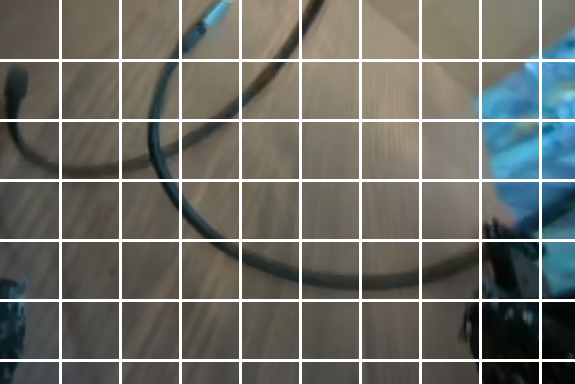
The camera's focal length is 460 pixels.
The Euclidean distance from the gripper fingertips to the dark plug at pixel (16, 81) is 26.3 centimetres.
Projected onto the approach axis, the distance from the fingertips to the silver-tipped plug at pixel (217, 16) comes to 43.5 centimetres.
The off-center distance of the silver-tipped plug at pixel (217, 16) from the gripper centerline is 3.9 centimetres to the left.
